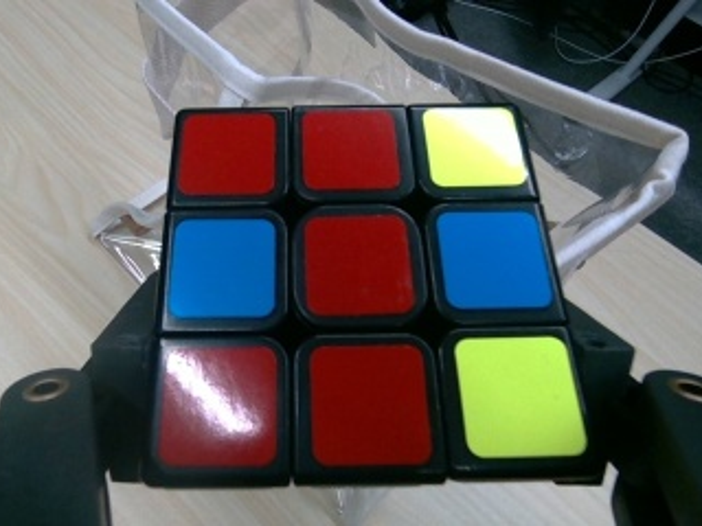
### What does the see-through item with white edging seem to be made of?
It seems to be made of clear, flexible plastic.

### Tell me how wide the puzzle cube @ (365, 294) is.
About 0.050 m.

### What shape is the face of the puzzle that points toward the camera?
It is a square divided into a three-by-three grid.

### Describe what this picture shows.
A puzzle cube with red, blue and yellow squares facing the camera sits between two black gripper fingers, above a pale wood-grain surface with a clear, white-edged item behind it.

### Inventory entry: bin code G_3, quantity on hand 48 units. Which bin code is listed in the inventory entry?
The bin code listed is G_3.

